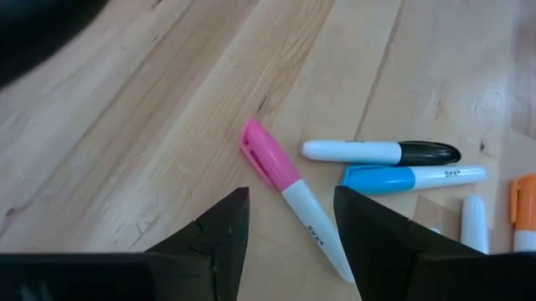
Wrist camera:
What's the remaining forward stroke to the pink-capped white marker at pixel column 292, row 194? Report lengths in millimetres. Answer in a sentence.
I'd say 14 mm.

